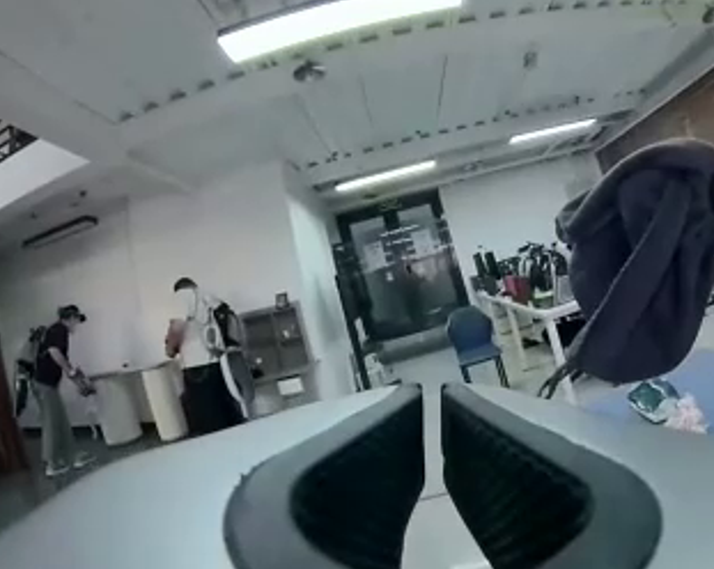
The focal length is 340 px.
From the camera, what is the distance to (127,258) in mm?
3616

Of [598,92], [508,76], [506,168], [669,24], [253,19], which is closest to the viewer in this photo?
[253,19]

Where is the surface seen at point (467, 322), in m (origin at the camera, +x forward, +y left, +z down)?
(3.069, -0.988, 0.368)

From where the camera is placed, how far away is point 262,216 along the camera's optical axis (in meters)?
3.447

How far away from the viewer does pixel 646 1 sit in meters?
1.539

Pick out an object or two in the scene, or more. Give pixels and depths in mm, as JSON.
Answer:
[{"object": "cloth", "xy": [637, 262], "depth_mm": 133}]

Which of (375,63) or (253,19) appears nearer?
(253,19)

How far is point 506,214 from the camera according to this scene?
4.451 metres

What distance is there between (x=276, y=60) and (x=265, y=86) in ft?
0.646

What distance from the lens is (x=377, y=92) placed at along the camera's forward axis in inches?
107.23

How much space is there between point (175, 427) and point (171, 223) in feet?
6.624

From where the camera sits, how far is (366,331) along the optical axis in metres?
5.115

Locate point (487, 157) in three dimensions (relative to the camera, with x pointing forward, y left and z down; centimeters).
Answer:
(407.6, -169.3, -165.9)

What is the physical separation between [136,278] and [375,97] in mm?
3113

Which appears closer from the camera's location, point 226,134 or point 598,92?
point 226,134

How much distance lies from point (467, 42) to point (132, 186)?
358.0 cm

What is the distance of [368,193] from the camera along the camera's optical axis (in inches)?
184.97

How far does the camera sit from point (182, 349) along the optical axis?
8.798 feet
